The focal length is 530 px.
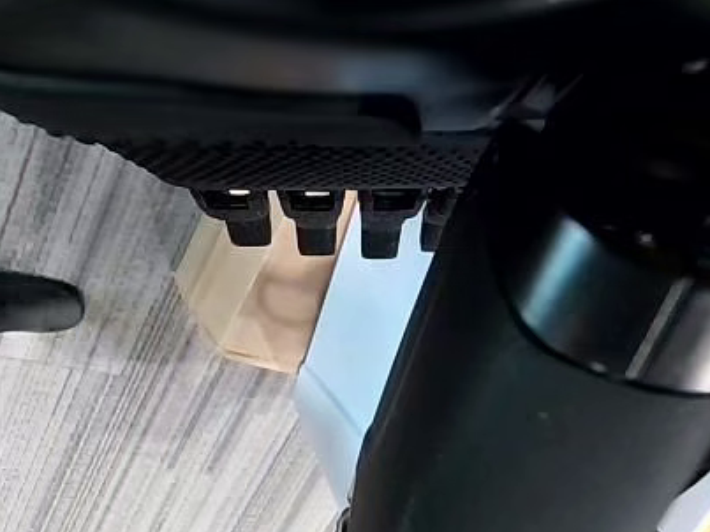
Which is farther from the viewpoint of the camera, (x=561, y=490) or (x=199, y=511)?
(x=199, y=511)

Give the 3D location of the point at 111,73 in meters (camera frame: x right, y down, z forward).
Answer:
(-0.022, -0.018, 0.050)

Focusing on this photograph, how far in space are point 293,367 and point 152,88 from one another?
547 mm

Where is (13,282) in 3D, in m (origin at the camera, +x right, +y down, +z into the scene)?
(-0.369, 0.020, 0.578)

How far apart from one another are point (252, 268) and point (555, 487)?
0.478 metres

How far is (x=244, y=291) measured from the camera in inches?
20.57

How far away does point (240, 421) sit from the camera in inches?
33.00

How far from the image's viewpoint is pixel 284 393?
2.800ft

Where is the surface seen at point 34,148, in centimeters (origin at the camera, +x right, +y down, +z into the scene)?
(-32.5, -11.7, 55.0)

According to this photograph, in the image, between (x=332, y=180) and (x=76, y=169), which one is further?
(x=76, y=169)

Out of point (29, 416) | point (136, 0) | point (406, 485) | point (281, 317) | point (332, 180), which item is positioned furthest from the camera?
point (29, 416)

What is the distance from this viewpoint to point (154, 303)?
0.681m

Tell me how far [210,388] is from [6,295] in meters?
0.307

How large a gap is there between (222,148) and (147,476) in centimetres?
84.8

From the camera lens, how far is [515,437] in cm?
5.9

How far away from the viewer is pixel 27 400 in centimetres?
66.2

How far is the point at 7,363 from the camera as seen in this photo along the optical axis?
2.072ft

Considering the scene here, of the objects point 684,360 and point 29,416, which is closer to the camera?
point 684,360

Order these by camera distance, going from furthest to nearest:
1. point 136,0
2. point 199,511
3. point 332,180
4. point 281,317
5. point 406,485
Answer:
point 199,511, point 281,317, point 332,180, point 406,485, point 136,0

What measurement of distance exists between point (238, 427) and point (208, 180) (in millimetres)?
806

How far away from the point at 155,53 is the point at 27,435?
79.1 cm

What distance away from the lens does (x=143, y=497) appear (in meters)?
0.813

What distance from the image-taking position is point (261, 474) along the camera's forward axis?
917 millimetres
